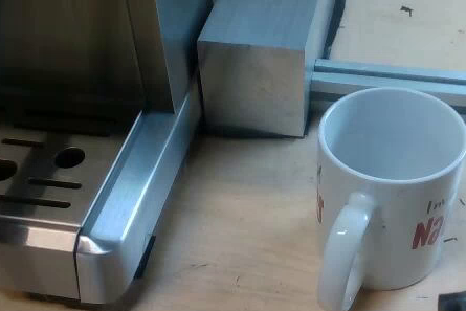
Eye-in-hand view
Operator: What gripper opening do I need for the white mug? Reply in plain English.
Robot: Around 0.077 meters across.
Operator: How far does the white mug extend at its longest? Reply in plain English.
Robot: Around 0.121 meters long.
